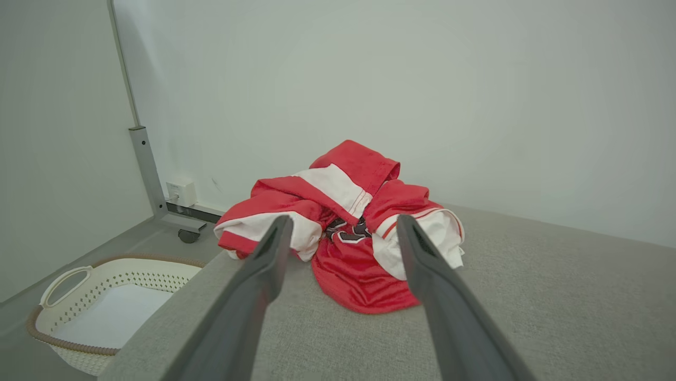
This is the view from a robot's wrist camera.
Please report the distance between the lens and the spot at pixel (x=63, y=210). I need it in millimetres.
Around 612 mm.
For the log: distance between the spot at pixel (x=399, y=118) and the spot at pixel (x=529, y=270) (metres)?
0.416 m
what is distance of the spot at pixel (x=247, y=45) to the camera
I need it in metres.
Close to 0.646 m.
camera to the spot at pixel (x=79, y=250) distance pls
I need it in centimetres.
Maybe 67.2 cm.
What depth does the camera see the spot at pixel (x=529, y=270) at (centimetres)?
The camera is 29.0 cm from the spot at pixel (x=529, y=270).
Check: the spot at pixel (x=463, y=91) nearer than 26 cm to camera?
no
